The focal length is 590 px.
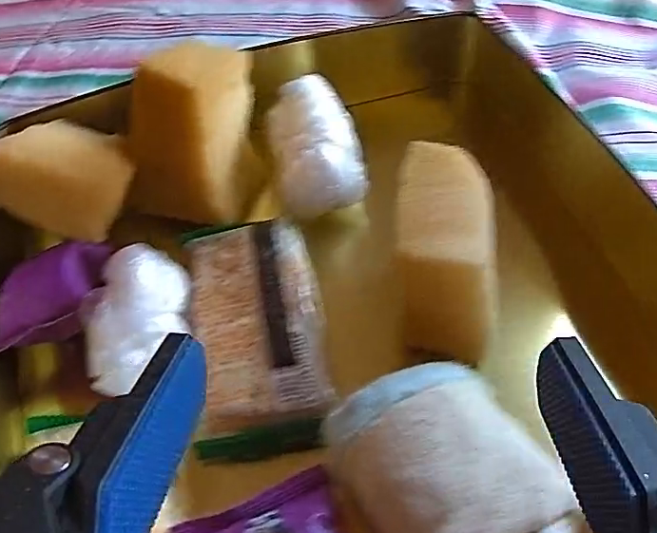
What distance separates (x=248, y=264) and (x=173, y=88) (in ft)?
0.264

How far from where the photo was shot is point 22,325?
217 millimetres

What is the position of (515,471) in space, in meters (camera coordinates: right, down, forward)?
(0.052, 0.060, 0.155)

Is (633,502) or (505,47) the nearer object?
(633,502)

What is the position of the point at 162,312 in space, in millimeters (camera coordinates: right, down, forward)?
(-63, 18, 215)

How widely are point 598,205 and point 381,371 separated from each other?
0.405 feet

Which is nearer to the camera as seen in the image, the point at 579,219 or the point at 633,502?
the point at 633,502

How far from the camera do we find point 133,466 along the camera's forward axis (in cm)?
8.4

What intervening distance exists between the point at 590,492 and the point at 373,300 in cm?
17.6

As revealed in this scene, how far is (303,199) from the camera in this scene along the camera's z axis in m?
0.265

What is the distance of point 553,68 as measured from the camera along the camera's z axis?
1.194 feet

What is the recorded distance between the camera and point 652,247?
21.6 centimetres

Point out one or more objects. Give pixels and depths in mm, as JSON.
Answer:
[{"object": "white roll", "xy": [451, 482], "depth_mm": 156}]

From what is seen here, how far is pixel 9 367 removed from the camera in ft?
0.744

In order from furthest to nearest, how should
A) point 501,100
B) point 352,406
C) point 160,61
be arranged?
point 501,100
point 160,61
point 352,406

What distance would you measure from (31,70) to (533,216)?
364 millimetres

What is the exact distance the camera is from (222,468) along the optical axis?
21.2 centimetres

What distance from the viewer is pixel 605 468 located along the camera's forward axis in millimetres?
79
